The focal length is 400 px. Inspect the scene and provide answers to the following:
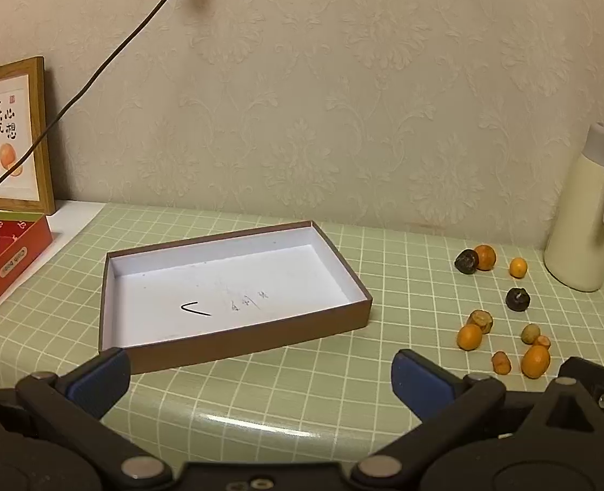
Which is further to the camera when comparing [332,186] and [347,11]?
[332,186]

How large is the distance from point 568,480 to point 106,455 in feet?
0.267

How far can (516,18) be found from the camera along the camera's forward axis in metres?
0.515

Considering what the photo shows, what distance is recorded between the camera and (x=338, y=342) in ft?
1.602

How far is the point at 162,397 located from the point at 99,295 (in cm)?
22.7

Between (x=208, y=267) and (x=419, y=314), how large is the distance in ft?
1.053

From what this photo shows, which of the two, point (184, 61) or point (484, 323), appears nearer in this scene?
point (484, 323)

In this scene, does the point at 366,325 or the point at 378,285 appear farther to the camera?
the point at 378,285

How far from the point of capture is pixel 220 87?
665 mm

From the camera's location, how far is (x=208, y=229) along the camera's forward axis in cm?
70.4

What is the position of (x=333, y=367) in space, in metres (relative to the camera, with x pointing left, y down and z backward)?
(-0.038, 0.141, -0.451)

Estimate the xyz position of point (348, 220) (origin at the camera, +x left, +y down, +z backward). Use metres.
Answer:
(-0.088, -0.048, -0.759)

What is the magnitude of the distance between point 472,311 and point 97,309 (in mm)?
521

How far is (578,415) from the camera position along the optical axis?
0.074 metres

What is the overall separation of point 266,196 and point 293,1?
1.189ft

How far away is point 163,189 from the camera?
787 mm

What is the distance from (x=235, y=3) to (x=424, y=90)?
1.134 feet

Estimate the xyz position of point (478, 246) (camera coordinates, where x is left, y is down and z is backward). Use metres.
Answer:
(-0.326, 0.000, -0.693)

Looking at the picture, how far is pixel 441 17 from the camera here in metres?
0.544

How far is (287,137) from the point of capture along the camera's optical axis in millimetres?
697

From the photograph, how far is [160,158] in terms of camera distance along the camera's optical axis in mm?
753
